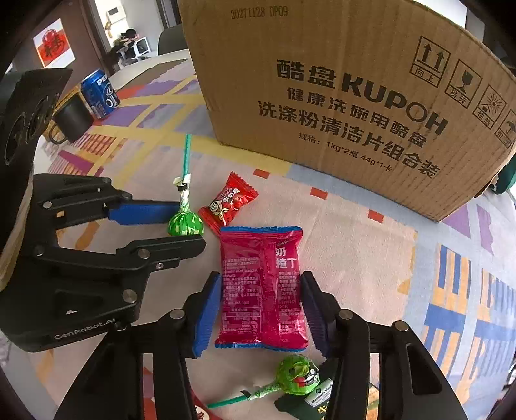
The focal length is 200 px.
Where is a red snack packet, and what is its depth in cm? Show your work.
Position in the image: (237, 193)
Edge pixels: (206, 223), (246, 182)
Span in pixels = sqrt((246 - 206)^2 + (223 - 182)^2) = 57 px
Physical span: about 4.3 cm
Depth = focal length * physical span / span in pixels = 200 * 4.3 / 57 = 15.1 cm
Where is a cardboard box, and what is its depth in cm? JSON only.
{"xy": [380, 95], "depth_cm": 7.6}
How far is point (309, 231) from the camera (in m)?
0.141
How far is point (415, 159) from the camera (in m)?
0.097
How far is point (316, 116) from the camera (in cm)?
11.2
